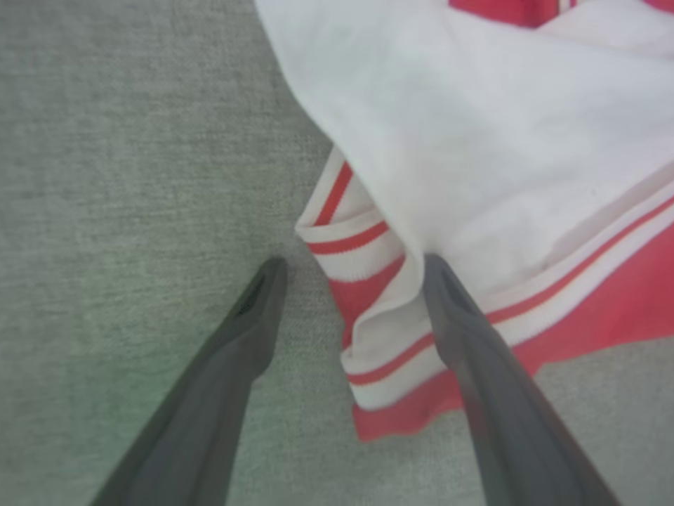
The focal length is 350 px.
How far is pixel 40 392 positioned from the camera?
9.7 cm

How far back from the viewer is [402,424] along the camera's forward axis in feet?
0.364

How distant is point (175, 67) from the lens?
8.8cm

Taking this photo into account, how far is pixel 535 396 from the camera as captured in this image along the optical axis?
0.060 m

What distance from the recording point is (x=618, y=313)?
0.113 m

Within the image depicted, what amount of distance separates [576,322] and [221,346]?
11.3cm

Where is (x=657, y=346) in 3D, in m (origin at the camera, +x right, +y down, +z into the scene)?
(0.126, 0.037, 0.121)

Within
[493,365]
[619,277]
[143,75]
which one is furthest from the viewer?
[619,277]

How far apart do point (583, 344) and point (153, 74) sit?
156 mm

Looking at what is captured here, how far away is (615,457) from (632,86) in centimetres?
14.6

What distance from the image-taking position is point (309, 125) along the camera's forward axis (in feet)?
0.307

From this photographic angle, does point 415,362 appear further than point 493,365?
Yes

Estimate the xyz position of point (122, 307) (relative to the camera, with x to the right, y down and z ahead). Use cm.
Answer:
(-5.6, 1.4, 9.5)

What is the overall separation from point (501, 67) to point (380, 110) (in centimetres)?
3.7

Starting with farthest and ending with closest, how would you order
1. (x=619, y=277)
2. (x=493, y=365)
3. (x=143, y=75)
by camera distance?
(x=619, y=277), (x=143, y=75), (x=493, y=365)

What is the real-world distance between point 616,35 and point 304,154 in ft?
0.342

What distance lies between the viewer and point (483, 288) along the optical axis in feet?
0.345

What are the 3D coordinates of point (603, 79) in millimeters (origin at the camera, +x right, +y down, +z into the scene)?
(79, -52, 92)

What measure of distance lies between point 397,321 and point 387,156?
4.9cm

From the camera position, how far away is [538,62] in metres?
0.090

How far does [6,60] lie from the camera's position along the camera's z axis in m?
0.084

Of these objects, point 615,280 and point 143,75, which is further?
point 615,280

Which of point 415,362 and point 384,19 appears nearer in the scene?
point 384,19
